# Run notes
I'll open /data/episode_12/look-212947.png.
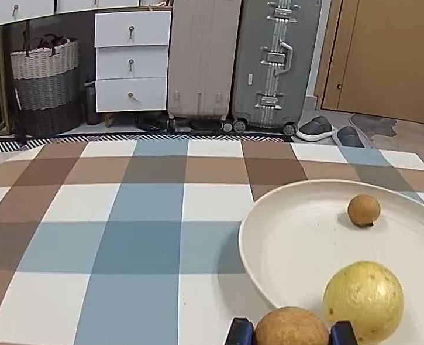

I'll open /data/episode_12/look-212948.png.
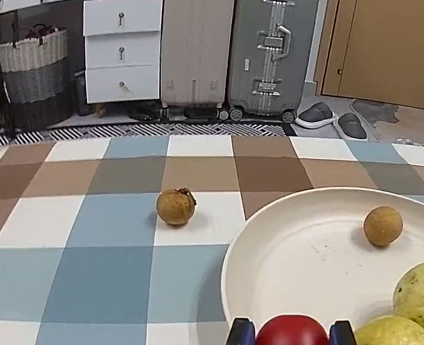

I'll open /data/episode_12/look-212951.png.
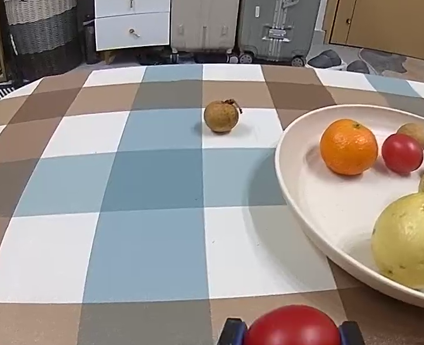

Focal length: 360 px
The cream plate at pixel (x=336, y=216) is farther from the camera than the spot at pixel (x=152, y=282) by 0.033 m.
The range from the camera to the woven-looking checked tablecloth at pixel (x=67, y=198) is 0.228 m.
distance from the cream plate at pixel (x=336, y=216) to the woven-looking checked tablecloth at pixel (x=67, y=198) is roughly 0.174 m
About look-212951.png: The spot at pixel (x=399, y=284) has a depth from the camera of 0.150 m.
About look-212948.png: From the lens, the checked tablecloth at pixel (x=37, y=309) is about 0.187 m away.
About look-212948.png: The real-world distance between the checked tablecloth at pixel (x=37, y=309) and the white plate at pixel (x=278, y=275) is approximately 0.149 m.
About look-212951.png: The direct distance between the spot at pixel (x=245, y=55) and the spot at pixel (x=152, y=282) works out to 1.554 m.
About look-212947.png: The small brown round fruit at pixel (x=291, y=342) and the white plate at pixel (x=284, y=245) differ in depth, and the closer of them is the small brown round fruit.
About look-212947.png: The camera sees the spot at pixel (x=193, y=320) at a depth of 0.210 m.
